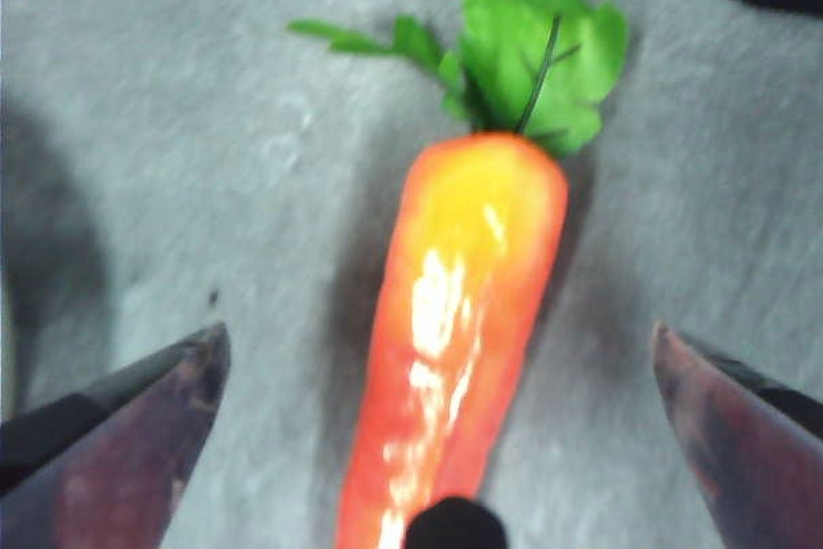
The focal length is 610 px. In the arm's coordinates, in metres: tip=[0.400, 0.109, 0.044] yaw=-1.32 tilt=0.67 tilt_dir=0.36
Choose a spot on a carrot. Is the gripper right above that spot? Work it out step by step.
Carrot: at (462, 291)
Where the gripper would land: (444, 339)
Offset right in the picture: about 0.004 m
Offset up in the picture: about 0.009 m
Picture right, in the arm's axes = (cos(yaw), sin(yaw)) = (cos(-1.32), sin(-1.32)) = (0.248, -0.969)
Picture up, in the arm's axes = (-sin(yaw), cos(yaw)) = (0.969, 0.248)
Move = offset right * picture right + offset up * picture up = 0.004 * (0.248, -0.969) + 0.009 * (0.969, 0.248) = (0.010, -0.002) m
New position = tip + move = (0.400, 0.109) + (0.010, -0.002) = (0.410, 0.107) m
Length of the move = sqrt(0.010^2 + (-0.002)^2) = 0.010 m
Lined up (within 0.02 m)? 0.010 < 0.02, so yes
